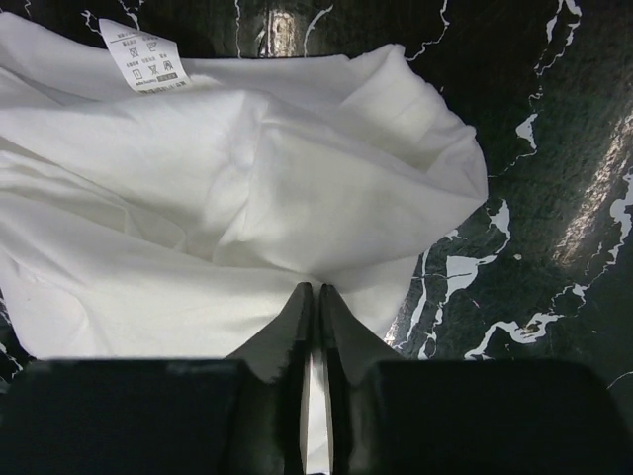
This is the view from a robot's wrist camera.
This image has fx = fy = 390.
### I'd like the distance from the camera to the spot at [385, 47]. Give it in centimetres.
About 11.6 centimetres.

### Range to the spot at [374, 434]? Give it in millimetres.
About 41 millimetres.

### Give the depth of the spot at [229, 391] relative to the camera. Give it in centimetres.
About 3.5 centimetres.

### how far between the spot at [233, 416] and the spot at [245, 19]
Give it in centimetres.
About 13.3 centimetres.

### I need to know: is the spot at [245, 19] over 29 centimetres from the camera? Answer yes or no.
No.

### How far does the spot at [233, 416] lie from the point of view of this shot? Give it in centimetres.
About 3.6 centimetres.

